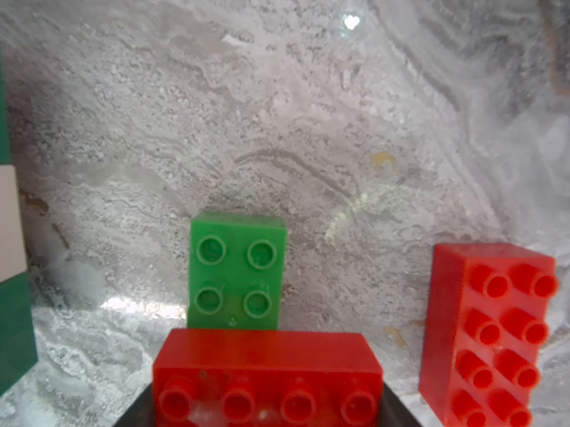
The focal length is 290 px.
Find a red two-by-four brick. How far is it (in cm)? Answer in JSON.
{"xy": [266, 399], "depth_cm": 7.7}
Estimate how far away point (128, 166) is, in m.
0.110
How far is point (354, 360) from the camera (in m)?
0.080
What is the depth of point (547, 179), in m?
0.115
